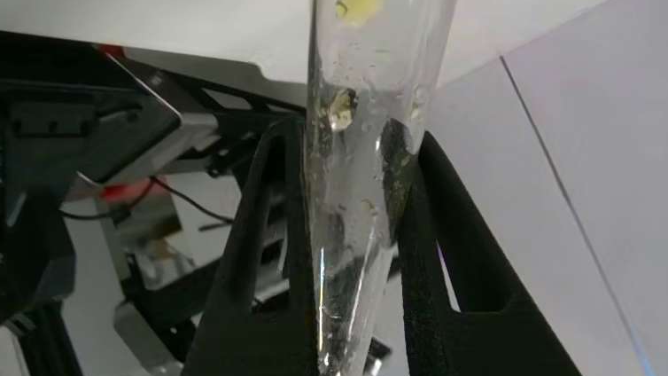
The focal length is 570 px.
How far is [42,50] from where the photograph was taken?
41.2cm

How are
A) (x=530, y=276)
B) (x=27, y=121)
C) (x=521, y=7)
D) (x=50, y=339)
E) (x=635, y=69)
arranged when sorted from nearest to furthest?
(x=27, y=121)
(x=50, y=339)
(x=521, y=7)
(x=635, y=69)
(x=530, y=276)

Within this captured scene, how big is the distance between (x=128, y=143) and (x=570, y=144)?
570 millimetres

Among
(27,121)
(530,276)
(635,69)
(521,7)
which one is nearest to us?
(27,121)

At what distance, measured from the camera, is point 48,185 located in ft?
1.502

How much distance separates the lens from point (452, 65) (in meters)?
0.751

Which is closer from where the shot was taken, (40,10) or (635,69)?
(40,10)

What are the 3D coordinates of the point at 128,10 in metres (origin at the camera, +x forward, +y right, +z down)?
(0.321, -0.119, -0.103)

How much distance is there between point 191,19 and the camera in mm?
358

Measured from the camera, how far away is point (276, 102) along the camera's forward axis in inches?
27.08

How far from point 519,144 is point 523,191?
0.217 ft

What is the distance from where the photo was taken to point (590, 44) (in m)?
0.755

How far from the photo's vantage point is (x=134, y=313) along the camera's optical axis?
84.7 cm

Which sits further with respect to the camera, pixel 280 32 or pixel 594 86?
pixel 594 86

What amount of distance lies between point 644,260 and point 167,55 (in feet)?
2.080

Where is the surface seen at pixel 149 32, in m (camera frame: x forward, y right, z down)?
(0.355, -0.119, -0.100)

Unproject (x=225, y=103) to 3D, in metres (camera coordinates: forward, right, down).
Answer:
(0.605, -0.117, -0.091)

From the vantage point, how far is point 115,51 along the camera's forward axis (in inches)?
18.68

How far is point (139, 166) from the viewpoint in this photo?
0.602m

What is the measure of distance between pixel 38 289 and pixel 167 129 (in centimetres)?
19.5

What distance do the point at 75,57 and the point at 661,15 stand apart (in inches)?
26.50

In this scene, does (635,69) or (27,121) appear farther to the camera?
(635,69)

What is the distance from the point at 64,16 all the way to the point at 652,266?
0.735m
